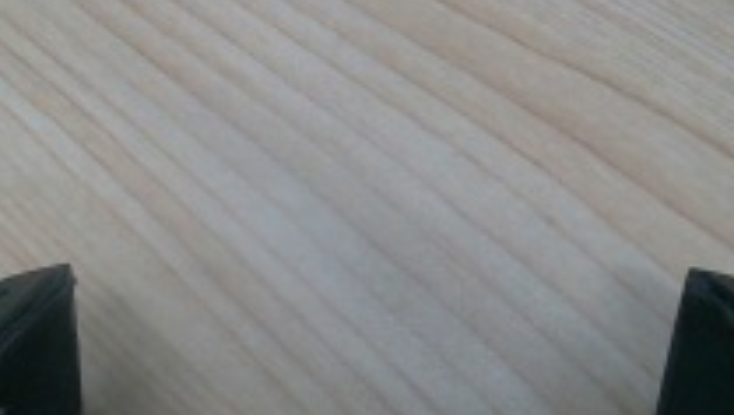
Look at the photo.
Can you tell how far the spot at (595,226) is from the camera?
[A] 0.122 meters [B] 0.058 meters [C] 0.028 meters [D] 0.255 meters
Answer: A
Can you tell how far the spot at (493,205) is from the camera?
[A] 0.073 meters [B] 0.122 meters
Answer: B
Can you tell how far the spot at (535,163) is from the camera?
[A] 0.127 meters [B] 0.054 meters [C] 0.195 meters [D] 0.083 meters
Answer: A
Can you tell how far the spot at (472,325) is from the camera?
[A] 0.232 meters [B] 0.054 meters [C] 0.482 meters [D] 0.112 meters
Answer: D
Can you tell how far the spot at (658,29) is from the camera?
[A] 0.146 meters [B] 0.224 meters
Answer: A
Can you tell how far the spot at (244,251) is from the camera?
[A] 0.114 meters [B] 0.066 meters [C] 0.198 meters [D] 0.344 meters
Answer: A
